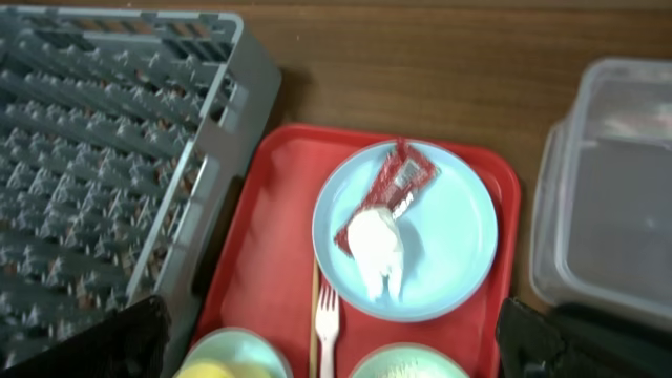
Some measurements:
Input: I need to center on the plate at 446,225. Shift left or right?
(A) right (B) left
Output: A
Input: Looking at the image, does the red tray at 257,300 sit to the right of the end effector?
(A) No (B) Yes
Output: A
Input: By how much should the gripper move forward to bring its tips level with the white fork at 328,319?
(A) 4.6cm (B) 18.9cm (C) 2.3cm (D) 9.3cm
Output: B
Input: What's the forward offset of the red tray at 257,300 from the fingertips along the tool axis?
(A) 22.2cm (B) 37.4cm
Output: A
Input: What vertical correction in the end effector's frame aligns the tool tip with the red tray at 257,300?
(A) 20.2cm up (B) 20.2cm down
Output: B
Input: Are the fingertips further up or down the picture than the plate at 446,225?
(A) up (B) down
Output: B
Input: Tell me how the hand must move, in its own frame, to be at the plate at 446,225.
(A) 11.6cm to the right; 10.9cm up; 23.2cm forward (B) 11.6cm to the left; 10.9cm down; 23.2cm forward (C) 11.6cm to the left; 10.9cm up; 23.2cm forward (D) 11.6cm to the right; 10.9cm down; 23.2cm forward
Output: D
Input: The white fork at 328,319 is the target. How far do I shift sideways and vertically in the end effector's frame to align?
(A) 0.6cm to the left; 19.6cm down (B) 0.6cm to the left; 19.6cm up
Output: A
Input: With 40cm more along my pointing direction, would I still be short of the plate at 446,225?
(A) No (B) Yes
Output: A
